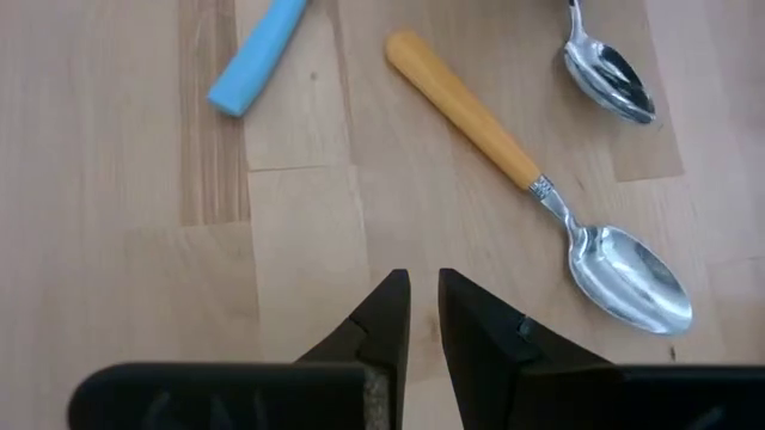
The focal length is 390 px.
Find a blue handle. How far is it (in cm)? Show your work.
Position in the image: (240, 84)
Opposite edges: (245, 42), (275, 64)
Size in pixels = √((275 − 245)² + (64 − 42)²) = 37 px
Physical size ≈ 1.5 cm
Depth = focal length × physical size / size in pixels = 390 × 1.5 / 37 = 15.8 cm
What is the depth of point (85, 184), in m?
0.15
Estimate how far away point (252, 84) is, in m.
0.16
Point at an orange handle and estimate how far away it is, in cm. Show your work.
Position in the image: (418, 63)
Opposite edges: (392, 36), (535, 179)
Size in pixels = √((535 − 392)² + (179 − 36)²) = 202 px
Physical size ≈ 9.6 cm
Depth = focal length × physical size / size in pixels = 390 × 9.6 / 202 = 18.5 cm
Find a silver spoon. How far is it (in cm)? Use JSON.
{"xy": [599, 67], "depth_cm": 19.2}
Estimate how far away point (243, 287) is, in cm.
15.4
